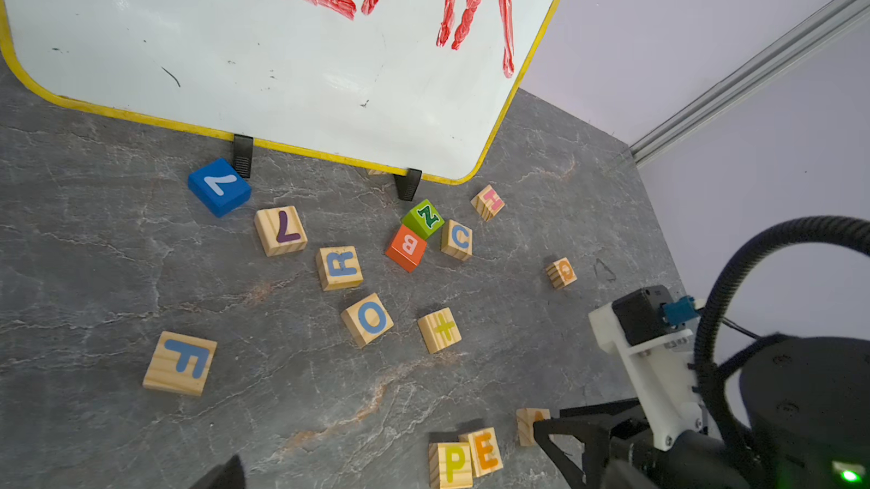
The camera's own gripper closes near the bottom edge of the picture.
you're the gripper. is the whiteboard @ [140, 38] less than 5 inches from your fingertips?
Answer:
No
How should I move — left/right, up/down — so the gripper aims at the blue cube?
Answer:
5.5 inches to the left, 0.9 inches up
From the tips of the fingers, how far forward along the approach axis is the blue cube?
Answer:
About 8.0 inches
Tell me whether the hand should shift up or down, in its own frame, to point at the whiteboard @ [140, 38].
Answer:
Up
